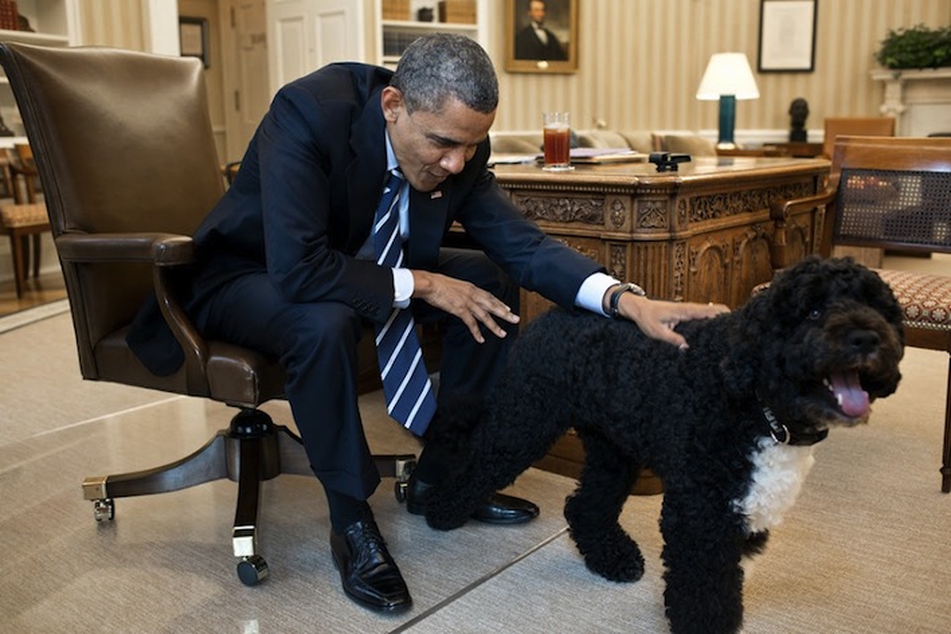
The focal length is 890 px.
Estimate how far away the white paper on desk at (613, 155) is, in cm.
310.4
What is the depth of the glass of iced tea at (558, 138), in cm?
279.9
